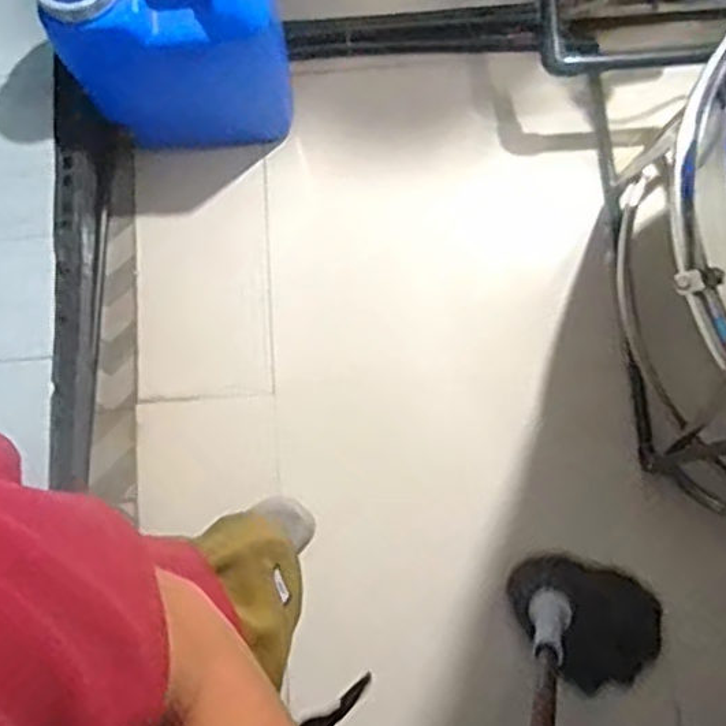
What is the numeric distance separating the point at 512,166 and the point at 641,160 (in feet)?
0.76

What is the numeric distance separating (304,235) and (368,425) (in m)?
0.38

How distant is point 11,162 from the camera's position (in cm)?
128.9

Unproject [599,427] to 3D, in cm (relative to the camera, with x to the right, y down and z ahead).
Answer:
(40.5, 10.8, 141.6)

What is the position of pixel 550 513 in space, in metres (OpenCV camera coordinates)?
(0.318, 0.253, 1.416)

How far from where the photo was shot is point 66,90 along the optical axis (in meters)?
1.31

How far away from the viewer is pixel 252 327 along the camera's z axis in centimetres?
150.3

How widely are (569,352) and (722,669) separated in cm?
64.4

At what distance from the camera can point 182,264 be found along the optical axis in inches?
59.07

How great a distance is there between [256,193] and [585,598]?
0.91 metres

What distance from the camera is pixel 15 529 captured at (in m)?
0.26

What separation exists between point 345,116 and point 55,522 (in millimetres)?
1353

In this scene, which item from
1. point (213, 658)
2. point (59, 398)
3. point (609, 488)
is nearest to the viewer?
point (213, 658)

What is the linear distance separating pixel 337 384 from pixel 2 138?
0.70 m

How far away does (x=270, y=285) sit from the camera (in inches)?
59.89

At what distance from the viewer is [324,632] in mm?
1414

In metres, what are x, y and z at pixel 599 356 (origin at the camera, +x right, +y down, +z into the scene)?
(0.413, -0.013, 1.436)

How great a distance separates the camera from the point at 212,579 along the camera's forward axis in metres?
0.60

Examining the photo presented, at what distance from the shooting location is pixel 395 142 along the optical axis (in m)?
1.55

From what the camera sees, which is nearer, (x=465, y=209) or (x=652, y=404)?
(x=652, y=404)

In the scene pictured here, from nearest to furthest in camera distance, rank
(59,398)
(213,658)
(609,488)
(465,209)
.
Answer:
(213,658) → (59,398) → (609,488) → (465,209)

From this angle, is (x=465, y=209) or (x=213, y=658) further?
(x=465, y=209)

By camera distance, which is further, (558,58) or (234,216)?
(234,216)
